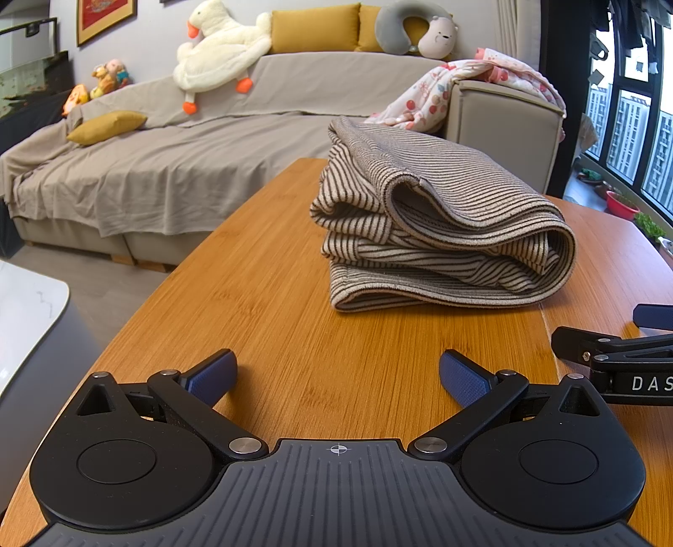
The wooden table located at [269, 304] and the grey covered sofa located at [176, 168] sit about 29 inches from each other.
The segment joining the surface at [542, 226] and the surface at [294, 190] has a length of 10 inches.
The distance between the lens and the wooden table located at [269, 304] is 8 inches.
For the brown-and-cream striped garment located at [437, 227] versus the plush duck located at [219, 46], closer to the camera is the brown-and-cream striped garment.
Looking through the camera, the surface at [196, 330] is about 7 inches away.
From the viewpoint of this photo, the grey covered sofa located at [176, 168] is 29 inches away.
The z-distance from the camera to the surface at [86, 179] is 32 inches.
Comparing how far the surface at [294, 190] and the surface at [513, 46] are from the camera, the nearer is the surface at [294, 190].
